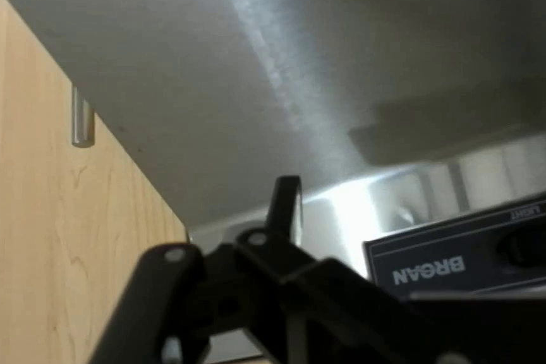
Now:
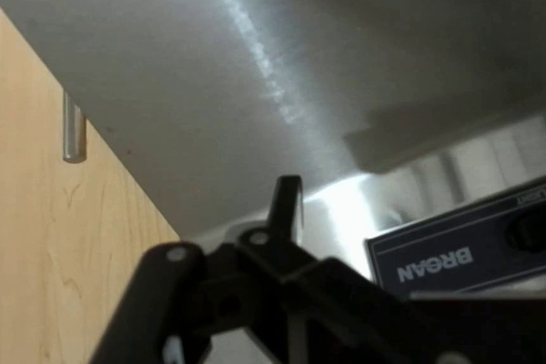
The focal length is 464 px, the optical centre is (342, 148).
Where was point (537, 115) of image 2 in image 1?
[541, 133]
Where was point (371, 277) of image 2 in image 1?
[368, 278]
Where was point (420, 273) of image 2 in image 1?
[414, 277]
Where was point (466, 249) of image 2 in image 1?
[459, 258]
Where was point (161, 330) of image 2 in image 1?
on the gripper
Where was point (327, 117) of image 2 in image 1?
[332, 126]
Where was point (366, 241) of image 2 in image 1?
[364, 243]
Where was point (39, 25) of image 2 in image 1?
[57, 34]
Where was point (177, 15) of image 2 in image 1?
[191, 30]
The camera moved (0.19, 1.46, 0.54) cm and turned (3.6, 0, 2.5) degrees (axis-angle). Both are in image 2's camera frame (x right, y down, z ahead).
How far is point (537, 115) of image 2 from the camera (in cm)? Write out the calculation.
Same point in image 1: (541, 133)
Lens distortion: small
Without the rotation = (541, 133) rotated by (-3.6, 0, -2.5) degrees = (541, 153)
Parallax in y = 153 − 115 = 38 px
Pixels from centre = 153 − 148 = 5 px
Depth = (focal length × move down − pixels from centre × move ahead) ÷ parallax = (464 × 1.46 − 5 × 0.54) ÷ 38 = (677.44 − 2.7) ÷ 38 = 674.74 ÷ 38 = 17.8 cm
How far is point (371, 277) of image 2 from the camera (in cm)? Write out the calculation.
Same point in image 1: (368, 278)
Lens distortion: small
Without the rotation = (368, 278) rotated by (-3.6, 0, -2.5) degrees = (375, 309)
Parallax in y = 309 − 277 = 32 px
Pixels from centre = 309 − 148 = 161 px
Depth = (focal length × move down − pixels from centre × move ahead) ÷ parallax = (464 × 1.46 − 161 × 0.54) ÷ 32 = (677.44 − 86.94) ÷ 32 = 590.5 ÷ 32 = 18.5 cm
